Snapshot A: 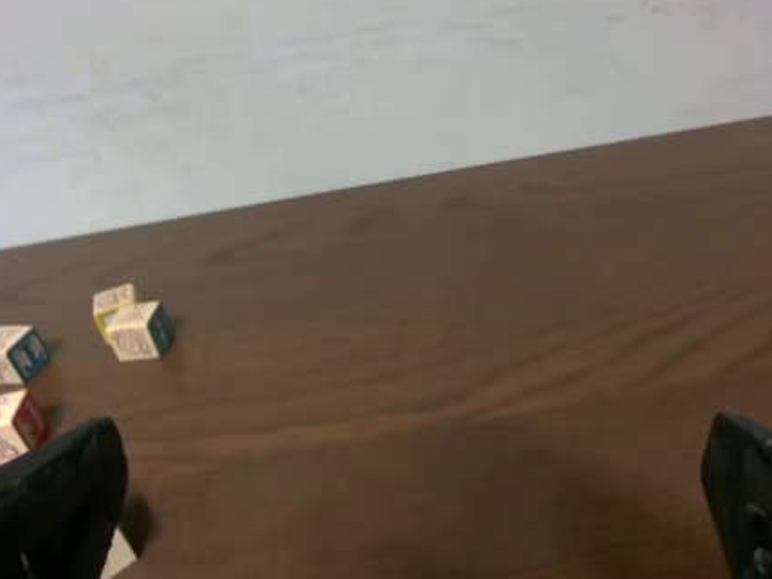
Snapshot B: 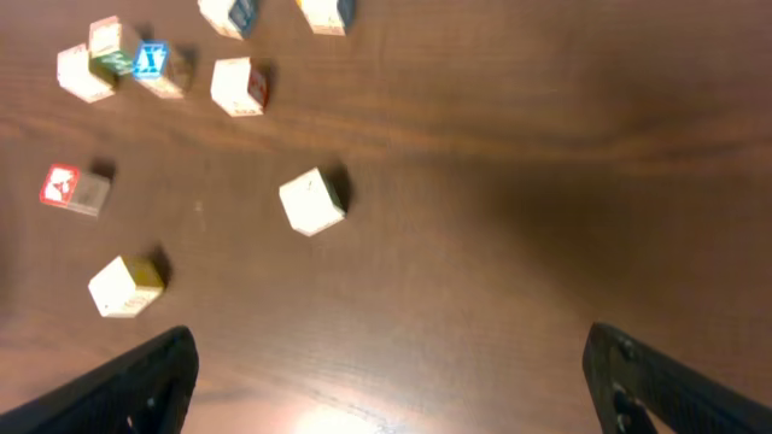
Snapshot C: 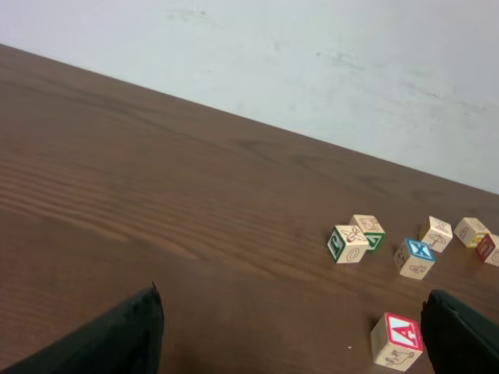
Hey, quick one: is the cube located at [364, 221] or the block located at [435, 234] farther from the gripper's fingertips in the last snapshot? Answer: block
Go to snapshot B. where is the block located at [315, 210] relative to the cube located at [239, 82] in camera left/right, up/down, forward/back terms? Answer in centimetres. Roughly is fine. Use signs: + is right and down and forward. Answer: (6, 10, -4)
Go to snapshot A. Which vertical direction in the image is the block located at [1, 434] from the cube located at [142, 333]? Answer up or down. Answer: down
